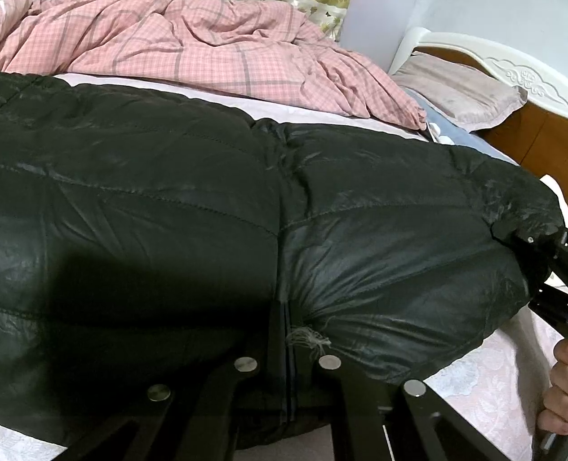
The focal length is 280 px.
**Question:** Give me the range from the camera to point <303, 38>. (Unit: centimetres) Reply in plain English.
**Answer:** The z-distance from the camera to point <303, 38> is 63.4 centimetres.

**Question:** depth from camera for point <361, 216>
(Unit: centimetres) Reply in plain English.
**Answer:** Relative to the camera, point <361, 216> sits at a depth of 13.9 centimetres.

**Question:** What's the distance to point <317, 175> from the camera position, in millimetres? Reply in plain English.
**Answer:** The distance between the lens and point <317, 175> is 154 millimetres.

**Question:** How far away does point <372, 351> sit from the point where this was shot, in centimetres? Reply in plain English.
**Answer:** From the viewpoint of this photo, point <372, 351> is 11.0 centimetres away.

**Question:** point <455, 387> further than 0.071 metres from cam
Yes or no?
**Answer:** yes

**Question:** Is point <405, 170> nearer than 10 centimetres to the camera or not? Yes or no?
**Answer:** no

